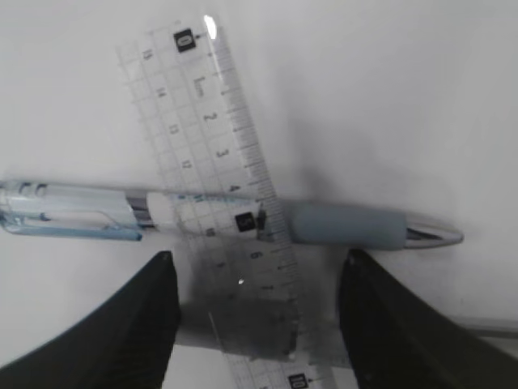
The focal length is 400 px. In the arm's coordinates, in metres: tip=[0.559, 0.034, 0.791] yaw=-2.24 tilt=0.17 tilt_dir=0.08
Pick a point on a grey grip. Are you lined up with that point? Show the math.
Grey grip: pixel (340, 226)
Spot straight below the gripper: (256, 263)
Error right in the picture ~ 0.024 m
Error up in the picture ~ 0.015 m
Picture right, in the arm's axes = (cos(yaw), sin(yaw)) = (cos(-2.24), sin(-2.24)) = (-0.620, -0.784)
Picture up, in the arm's axes = (-sin(yaw), cos(yaw)) = (0.784, -0.620)
Move = error right * picture right + error up * picture up = 0.024 * (-0.620, -0.784) + 0.015 * (0.784, -0.620) = (-0.003, -0.028) m
New position = tip + move = (0.559, 0.034) + (-0.003, -0.028) = (0.556, 0.006) m
Distance to move = sqrt((-0.003)**2 + (-0.028)**2) = 0.028 m
Lined up (within 0.02 m)? 0.028 >= 0.02, so no
